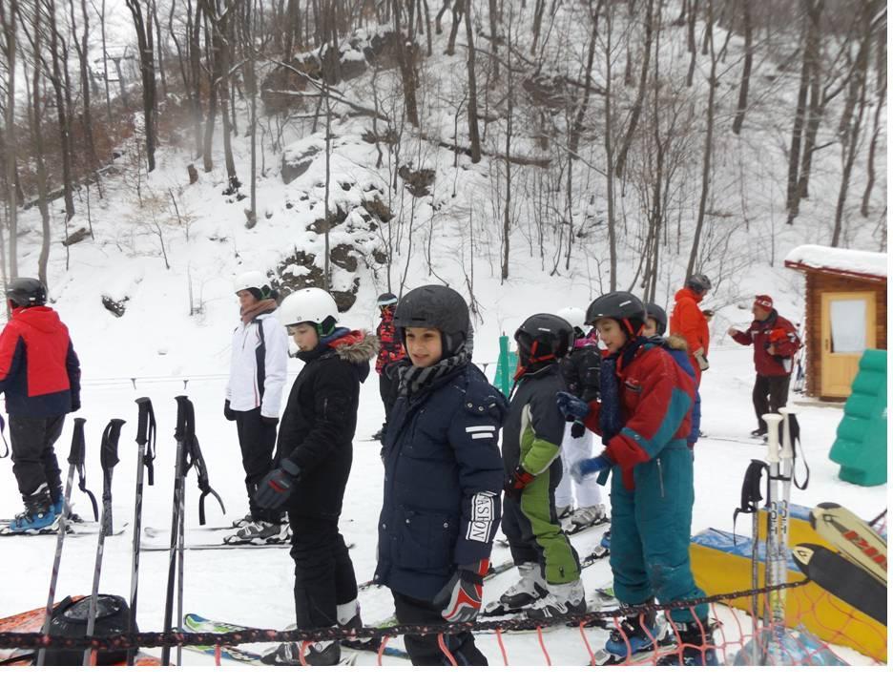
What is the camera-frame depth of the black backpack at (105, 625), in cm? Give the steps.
Opposite edges: (48, 630), (128, 630)
True span across the view ~ 30.2 cm
Span in the image = 128 - 48 = 80 px
Focal length ~ 600 px
Distance = focal length * true span / span in the image = 600 * 30.2 / 80 = 226.5 cm
